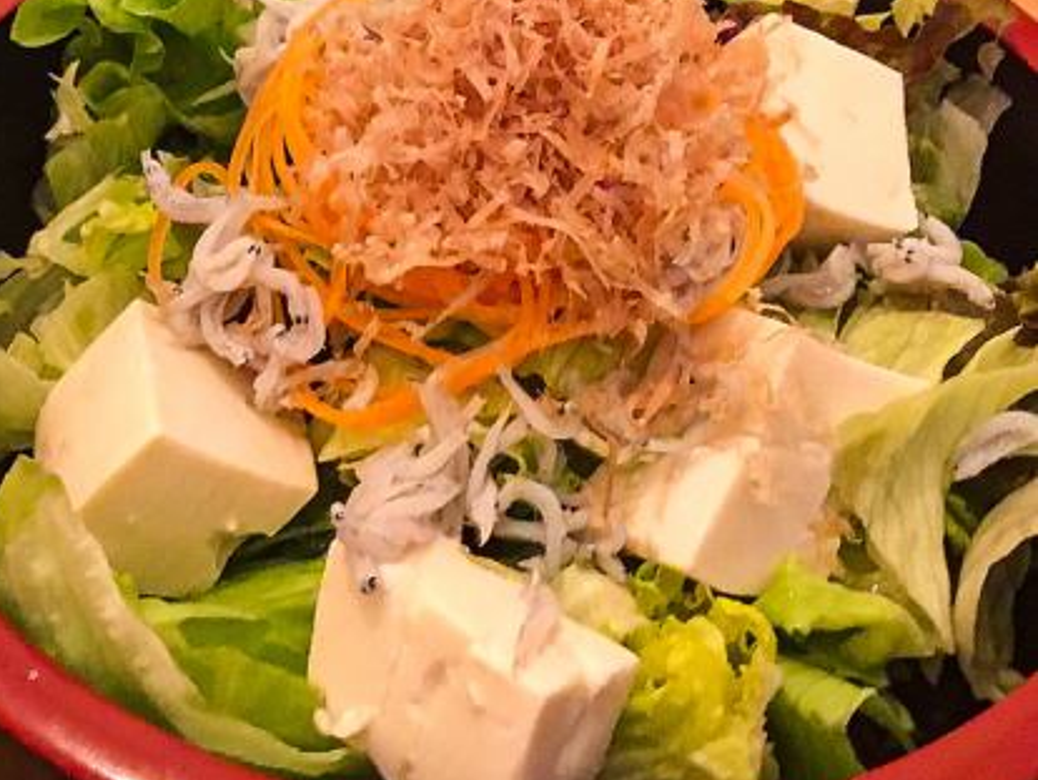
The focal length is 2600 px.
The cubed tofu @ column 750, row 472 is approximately 5 cm in width.
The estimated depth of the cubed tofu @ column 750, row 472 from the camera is 45 cm.
